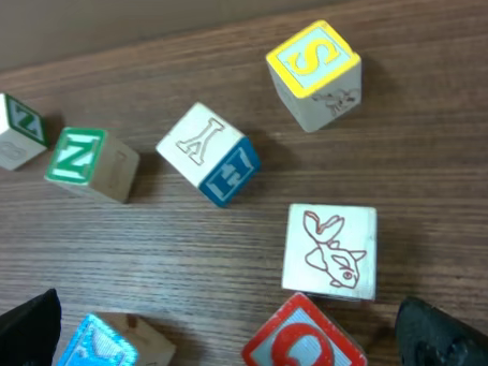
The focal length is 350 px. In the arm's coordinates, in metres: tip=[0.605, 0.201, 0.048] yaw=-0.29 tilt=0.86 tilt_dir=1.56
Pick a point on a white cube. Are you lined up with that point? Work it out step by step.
White cube: at (330, 251)
Where the gripper would land, going straight down: (269, 318)
Gap right in the image ≈ 0.028 m
Gap up in the image ≈ 0.020 m
Image right, in the arm's axes = (cos(yaw), sin(yaw)) = (cos(-0.29), sin(-0.29)) = (0.958, -0.286)
Image up, in the arm's axes = (-sin(yaw), cos(yaw)) = (0.286, 0.958)
Move = gap right × image right + gap up × image up = 0.028 × (0.958, -0.286) + 0.020 × (0.286, 0.958) = (0.033, 0.011) m
New position = tip + move = (0.605, 0.201) + (0.033, 0.011) = (0.638, 0.212) m
Distance to move = √(0.033² + 0.011²) = 0.035 m
Lined up (within 0.02 m)? 0.035 ≥ 0.02, so no
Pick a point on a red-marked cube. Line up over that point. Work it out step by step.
Red-marked cube: at (301, 347)
Where the gripper would land, going straight down: (269, 318)
Gap right in the image ≈ 0.016 m
Gap up in the image ≈ -0.009 m
Image right, in the arm's axes = (cos(yaw), sin(yaw)) = (cos(-0.29), sin(-0.29)) = (0.958, -0.286)
Image up, in the arm's axes = (-sin(yaw), cos(yaw)) = (0.286, 0.958)
Move = gap right × image right + gap up × image up = 0.016 × (0.958, -0.286) + (-0.009) × (0.286, 0.958) = (0.013, -0.013) m
New position = tip + move = (0.605, 0.201) + (0.013, -0.013) = (0.618, 0.188) m
Distance to move = √(0.013² + (-0.013)²) = 0.018 m
Lined up before the move (within 0.02 m)? 0.018 < 0.02, so yes
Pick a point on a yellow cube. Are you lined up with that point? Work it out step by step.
Yellow cube: at (315, 69)
Where the gripper would land, going straight down: (269, 318)
Gap right in the image ≈ 0.029 m
Gap up in the image ≈ 0.094 m
Image right, in the arm's axes = (cos(yaw), sin(yaw)) = (cos(-0.29), sin(-0.29)) = (0.958, -0.286)
Image up, in the arm's axes = (-sin(yaw), cos(yaw)) = (0.286, 0.958)
Move = gap right × image right + gap up × image up = 0.029 × (0.958, -0.286) + 0.094 × (0.286, 0.958) = (0.055, 0.082) m
New position = tip + move = (0.605, 0.201) + (0.055, 0.082) = (0.660, 0.283) m
Distance to move = √(0.055² + 0.082²) = 0.099 m
Lined up (within 0.02 m)? 0.099 ≥ 0.02, so no
